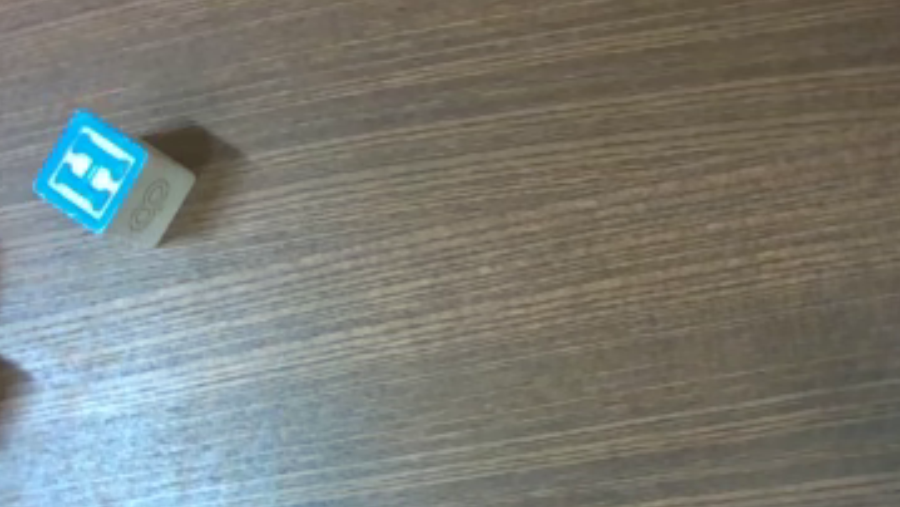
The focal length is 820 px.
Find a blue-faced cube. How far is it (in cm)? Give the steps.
Pixel: (114, 184)
Edges: (88, 226), (137, 141)
Size in pixels = sqrt((137 - 88)^2 + (226 - 141)^2) = 98 px
Actual size: about 3.0 cm
Depth = focal length * actual size / size in pixels = 820 * 3.0 / 98 = 25.1 cm
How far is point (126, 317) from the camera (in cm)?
27.8
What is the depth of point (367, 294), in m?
0.267
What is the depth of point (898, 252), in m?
0.246
